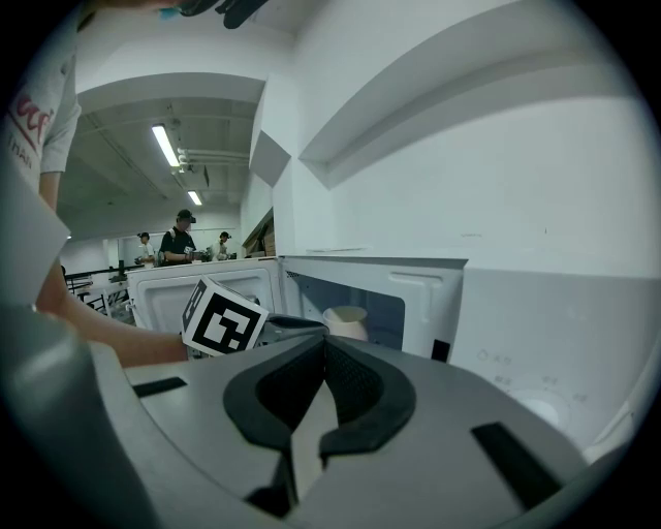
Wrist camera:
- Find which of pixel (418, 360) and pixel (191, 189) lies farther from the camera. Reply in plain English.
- Pixel (191, 189) sits farther back.
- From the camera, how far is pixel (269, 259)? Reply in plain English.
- Roughly 333 mm.
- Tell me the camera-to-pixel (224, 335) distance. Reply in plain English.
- Roughly 123 mm.
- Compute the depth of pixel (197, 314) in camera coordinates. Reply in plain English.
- 114 mm.
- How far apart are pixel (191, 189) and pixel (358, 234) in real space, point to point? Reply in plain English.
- About 4847 mm apart.
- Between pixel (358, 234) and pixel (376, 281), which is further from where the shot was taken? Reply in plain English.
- Pixel (358, 234), I'd say.
